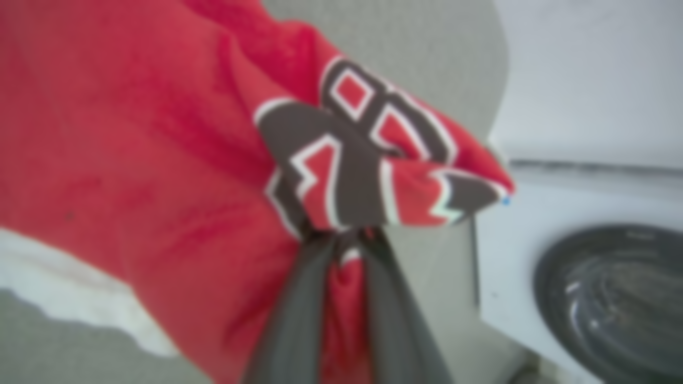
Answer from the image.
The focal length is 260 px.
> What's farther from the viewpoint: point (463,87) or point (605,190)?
point (605,190)
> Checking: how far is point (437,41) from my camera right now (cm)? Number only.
22.8
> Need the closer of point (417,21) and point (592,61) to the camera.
point (417,21)
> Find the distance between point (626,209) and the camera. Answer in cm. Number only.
55.0
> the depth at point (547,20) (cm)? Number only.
44.5
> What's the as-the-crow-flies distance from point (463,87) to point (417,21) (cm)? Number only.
8.7
